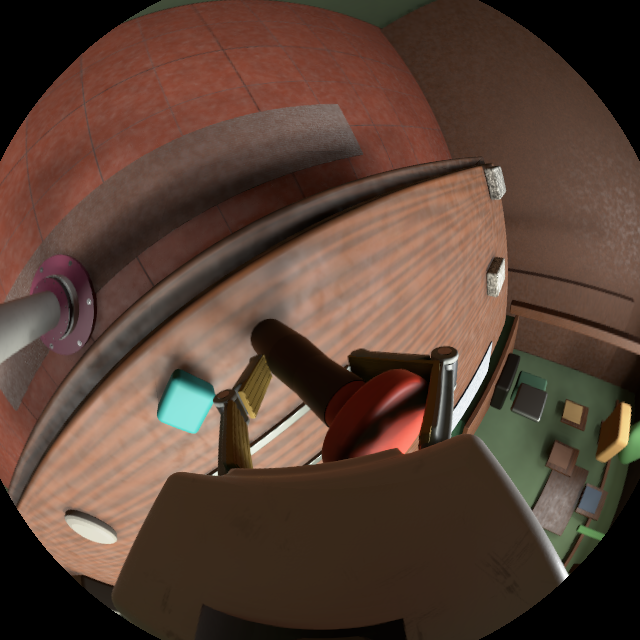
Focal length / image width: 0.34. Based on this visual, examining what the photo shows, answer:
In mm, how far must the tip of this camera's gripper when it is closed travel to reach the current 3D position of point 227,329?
106

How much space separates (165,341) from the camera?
0.570 feet

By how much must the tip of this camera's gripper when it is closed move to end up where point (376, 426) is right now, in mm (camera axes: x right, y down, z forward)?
(21, 10, -92)

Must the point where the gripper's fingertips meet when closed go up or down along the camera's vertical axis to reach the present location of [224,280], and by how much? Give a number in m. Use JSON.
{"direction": "up", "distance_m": 0.073}

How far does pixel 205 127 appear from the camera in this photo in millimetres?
657

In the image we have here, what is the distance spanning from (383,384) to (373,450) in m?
0.032

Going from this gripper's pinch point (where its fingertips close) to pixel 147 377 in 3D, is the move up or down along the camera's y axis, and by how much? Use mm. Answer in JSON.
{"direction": "down", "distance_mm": 27}

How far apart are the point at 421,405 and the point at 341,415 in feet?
0.154

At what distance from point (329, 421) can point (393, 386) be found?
4.7 cm

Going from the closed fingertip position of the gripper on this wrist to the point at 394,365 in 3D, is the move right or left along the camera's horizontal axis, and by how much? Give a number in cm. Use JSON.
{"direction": "right", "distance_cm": 4.2}

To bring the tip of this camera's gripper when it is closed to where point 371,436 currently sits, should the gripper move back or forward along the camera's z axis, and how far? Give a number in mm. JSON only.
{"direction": "back", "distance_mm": 92}

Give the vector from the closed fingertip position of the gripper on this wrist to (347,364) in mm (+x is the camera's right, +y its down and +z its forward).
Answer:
(39, 32, 137)

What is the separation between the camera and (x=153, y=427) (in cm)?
17.5

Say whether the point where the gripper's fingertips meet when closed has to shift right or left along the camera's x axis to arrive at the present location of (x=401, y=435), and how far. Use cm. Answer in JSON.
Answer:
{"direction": "right", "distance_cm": 4.1}

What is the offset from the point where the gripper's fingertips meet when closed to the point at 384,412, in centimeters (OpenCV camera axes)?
(2.4, 0.4, -9.2)

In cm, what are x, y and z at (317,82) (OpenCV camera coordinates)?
(-1.7, -165.9, 83.8)

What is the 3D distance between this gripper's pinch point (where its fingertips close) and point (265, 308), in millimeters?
93

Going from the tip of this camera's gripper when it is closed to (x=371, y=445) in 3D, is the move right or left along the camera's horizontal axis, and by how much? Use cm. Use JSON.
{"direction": "right", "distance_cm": 2.1}

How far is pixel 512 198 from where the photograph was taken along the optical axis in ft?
4.976

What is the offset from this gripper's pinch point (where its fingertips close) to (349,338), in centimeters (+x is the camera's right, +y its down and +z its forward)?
(4.0, -0.7, 13.0)
